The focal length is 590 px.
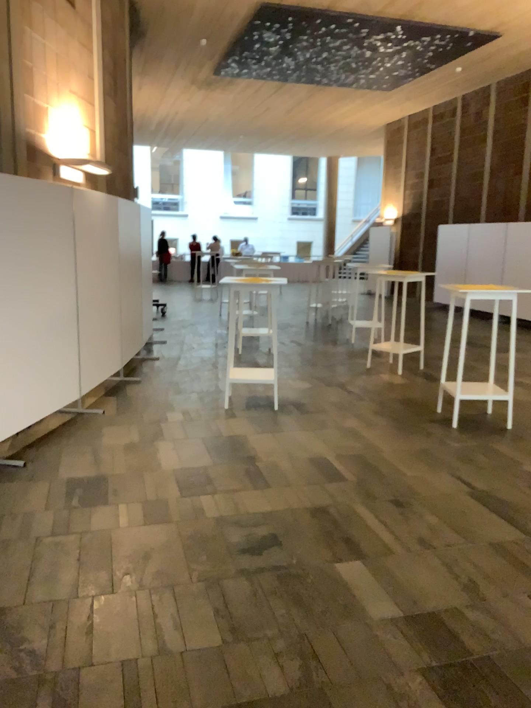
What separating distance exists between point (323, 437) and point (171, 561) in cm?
207

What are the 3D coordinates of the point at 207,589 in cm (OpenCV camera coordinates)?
(-27, 106, 266)

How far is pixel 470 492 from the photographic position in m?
3.73

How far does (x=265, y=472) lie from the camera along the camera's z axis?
157 inches

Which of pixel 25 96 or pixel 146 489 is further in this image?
pixel 25 96

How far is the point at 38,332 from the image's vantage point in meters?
4.53

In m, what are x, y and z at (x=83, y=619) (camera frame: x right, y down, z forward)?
(-0.75, 1.10, 2.44)

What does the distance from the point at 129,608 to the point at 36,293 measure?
2.75 metres

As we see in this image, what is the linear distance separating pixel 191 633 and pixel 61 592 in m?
0.66

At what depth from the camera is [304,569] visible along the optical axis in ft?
9.29

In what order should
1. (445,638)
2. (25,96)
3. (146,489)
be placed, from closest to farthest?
(445,638) → (146,489) → (25,96)

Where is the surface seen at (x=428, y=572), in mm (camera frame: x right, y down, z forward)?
(770, 1048, 2826)

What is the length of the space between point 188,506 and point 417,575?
136 cm

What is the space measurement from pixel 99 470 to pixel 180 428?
0.97 meters

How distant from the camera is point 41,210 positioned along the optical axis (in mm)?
4539

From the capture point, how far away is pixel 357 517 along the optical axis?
3.37 meters

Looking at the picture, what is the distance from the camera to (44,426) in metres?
4.62

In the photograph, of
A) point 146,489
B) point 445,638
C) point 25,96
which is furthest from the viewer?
point 25,96

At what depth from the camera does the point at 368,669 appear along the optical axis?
219 cm

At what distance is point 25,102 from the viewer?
15.1 ft

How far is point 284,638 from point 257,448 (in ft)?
6.98
